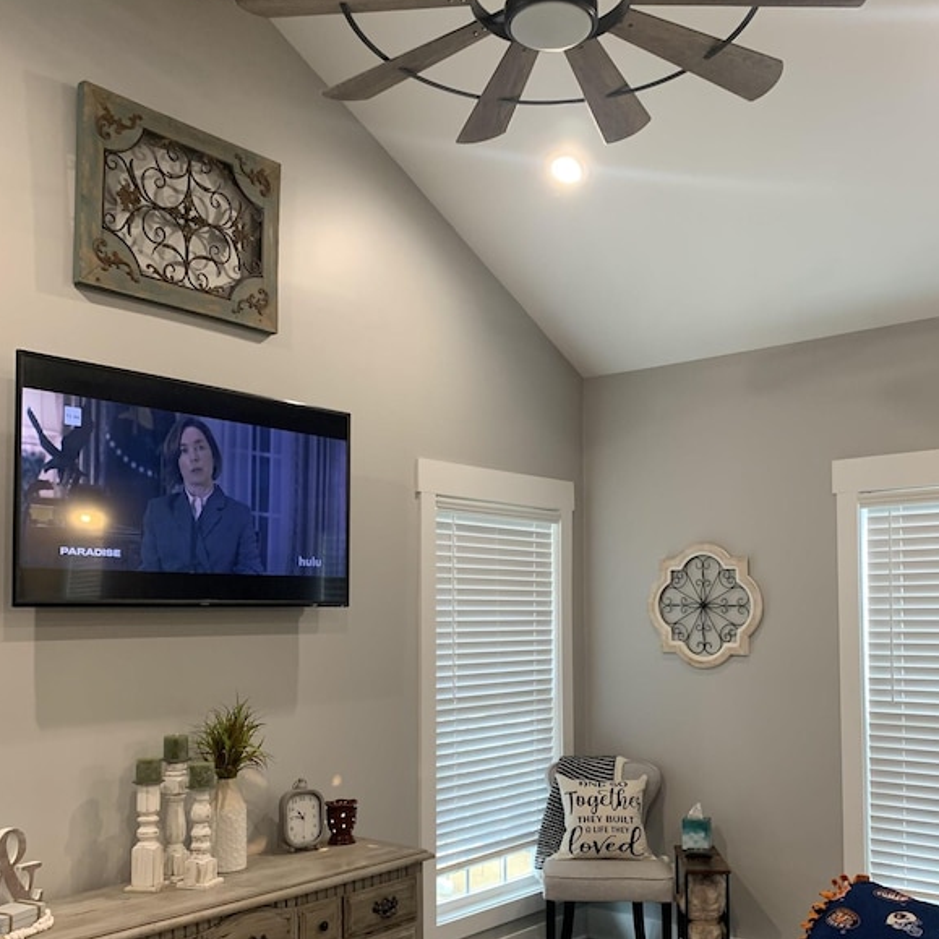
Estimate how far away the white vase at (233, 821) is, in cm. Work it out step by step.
Edge pixels: (231, 779), (231, 874)
Actual span ≈ 29.7 cm
Span in pixels = 874 - 779 = 95 px
Focal length ≈ 1010 px
Depth = focal length · actual span / span in pixels = 1010 · 29.7 / 95 = 315.8 cm
